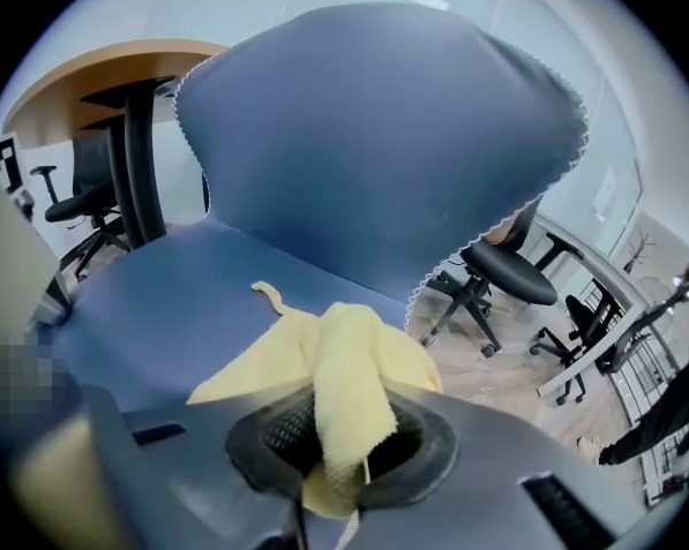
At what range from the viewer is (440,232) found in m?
0.13

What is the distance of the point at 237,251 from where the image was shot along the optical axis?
0.670 ft

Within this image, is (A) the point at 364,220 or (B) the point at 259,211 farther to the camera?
(B) the point at 259,211

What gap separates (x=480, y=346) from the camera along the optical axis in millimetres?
713

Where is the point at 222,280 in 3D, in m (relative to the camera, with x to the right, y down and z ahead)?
(-0.129, 0.004, 0.163)

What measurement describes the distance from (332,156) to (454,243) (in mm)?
128

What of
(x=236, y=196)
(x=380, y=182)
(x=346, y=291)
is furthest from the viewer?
(x=236, y=196)

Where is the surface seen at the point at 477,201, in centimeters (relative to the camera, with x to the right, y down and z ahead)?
(9.3, -5.4, 10.2)

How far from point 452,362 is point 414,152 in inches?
31.51

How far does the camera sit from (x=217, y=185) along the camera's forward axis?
0.713ft

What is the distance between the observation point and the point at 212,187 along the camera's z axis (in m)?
0.23

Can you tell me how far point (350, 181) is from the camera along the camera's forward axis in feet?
0.46

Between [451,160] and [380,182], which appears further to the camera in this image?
[380,182]

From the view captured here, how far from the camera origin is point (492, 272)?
1.503ft

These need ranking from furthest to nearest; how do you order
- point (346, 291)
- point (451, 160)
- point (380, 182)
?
1. point (346, 291)
2. point (380, 182)
3. point (451, 160)

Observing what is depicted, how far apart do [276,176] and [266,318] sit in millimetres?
146

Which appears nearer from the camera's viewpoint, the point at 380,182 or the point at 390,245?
the point at 380,182

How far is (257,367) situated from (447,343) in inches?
33.04

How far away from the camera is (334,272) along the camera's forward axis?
7.71 inches

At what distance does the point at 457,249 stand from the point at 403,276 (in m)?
0.06

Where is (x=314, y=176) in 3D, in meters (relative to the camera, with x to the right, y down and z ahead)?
(-0.028, -0.092, 0.153)

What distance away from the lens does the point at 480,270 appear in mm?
479

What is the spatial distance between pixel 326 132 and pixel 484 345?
1073 mm
